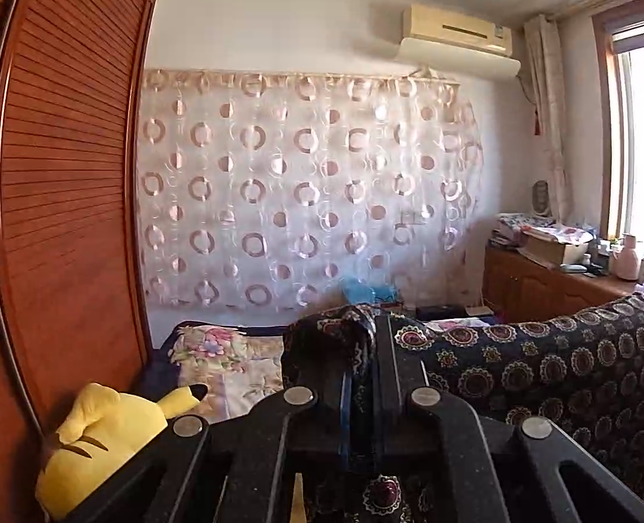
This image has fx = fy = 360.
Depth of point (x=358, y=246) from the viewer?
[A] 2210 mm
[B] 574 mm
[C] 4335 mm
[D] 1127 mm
A
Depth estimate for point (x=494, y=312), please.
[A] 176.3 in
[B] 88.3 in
B
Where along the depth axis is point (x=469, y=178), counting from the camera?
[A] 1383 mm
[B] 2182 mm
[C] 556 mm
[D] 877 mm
B
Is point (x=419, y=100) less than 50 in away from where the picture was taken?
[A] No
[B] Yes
A
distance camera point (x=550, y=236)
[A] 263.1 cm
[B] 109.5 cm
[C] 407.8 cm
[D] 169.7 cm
D
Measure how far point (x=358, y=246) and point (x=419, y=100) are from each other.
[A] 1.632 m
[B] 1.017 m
B
